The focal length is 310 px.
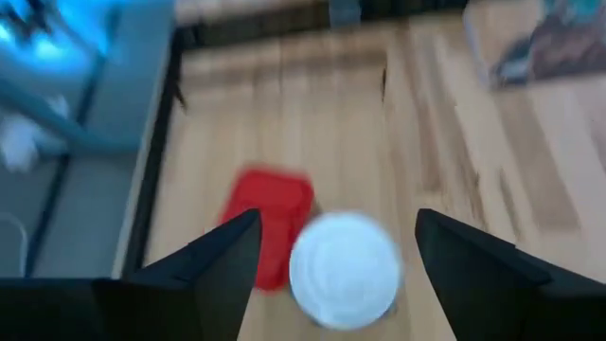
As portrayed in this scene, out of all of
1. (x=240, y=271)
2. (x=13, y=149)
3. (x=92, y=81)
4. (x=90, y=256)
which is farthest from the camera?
(x=92, y=81)

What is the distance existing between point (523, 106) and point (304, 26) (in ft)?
1.208

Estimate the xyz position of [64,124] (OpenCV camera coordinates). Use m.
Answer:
(-1.109, -0.227, 1.396)

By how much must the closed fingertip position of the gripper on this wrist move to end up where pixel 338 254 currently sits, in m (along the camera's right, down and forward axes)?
(0.003, 0.014, 0.016)

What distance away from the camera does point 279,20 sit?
1.842ft

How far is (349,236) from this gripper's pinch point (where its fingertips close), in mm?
21

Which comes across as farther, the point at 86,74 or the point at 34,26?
the point at 34,26

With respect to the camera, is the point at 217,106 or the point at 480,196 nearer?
the point at 480,196

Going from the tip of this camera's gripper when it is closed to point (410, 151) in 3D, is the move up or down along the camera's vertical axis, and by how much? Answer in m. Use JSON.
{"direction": "up", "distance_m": 0.050}

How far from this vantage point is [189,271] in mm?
64

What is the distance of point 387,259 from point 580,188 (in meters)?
0.381

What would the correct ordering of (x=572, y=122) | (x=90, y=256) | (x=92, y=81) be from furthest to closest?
(x=92, y=81), (x=90, y=256), (x=572, y=122)

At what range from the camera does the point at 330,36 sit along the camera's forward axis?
0.537m

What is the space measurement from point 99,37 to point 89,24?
0.204 m

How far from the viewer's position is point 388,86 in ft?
1.552

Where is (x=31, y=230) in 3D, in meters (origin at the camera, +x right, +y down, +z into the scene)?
(-1.309, 0.271, 1.448)

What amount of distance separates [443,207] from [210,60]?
1.530 feet

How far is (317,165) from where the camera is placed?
0.439 m

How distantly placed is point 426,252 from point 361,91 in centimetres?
41.4

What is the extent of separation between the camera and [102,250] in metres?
1.331

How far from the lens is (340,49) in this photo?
0.521m

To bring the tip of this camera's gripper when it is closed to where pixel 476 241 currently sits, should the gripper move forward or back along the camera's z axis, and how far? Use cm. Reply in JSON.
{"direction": "back", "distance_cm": 3.2}

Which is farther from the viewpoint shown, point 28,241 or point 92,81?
point 92,81

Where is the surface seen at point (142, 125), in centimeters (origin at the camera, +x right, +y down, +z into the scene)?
(-86.2, -25.6, 161.0)

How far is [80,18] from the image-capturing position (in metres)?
2.166

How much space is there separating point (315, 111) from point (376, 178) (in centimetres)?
14.5

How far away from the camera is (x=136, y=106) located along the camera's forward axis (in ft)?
5.515
